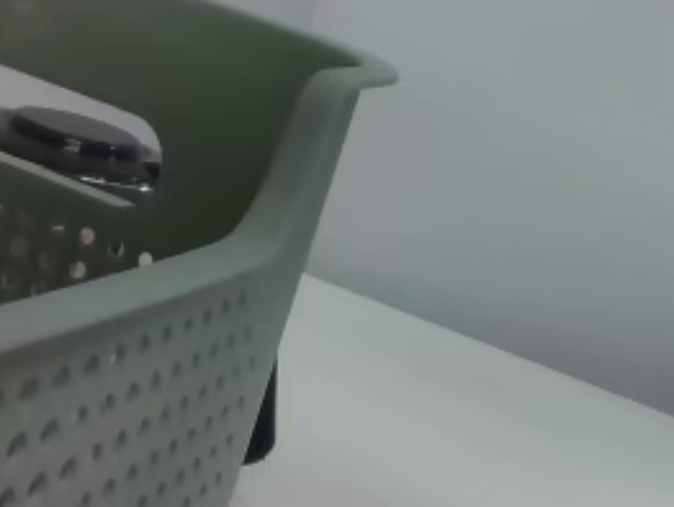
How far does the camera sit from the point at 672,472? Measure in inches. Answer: around 30.1 inches
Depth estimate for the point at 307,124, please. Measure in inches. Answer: around 13.3 inches
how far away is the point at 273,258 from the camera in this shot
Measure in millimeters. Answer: around 340 millimeters
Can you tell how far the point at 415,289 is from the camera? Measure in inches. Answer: around 37.8 inches
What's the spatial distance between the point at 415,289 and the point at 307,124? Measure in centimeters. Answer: around 62.7 centimeters
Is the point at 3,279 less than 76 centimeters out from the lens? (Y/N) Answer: Y
